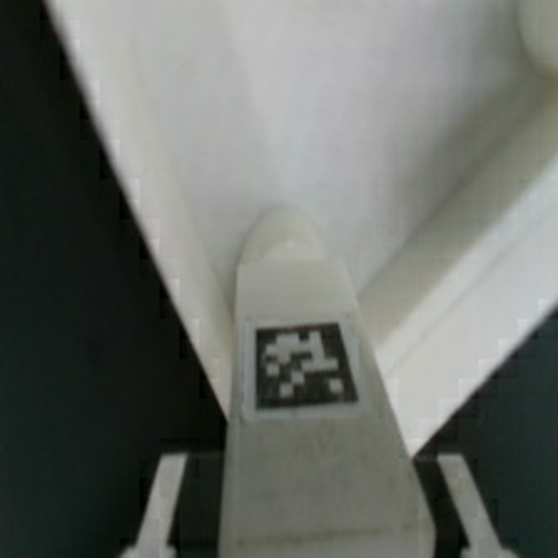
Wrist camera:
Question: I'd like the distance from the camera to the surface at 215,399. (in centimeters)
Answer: Roughly 15.0 cm.

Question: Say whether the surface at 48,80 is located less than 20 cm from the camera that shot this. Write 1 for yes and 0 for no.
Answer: 1

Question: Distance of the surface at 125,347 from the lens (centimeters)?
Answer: Roughly 14.2 cm.

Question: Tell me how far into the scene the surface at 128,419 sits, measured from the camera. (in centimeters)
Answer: Roughly 14.7 cm.

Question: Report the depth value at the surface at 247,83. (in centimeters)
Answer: Roughly 13.1 cm.

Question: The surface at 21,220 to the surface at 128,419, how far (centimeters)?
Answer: Roughly 5.3 cm.

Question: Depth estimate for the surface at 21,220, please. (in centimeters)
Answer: Roughly 13.1 cm.

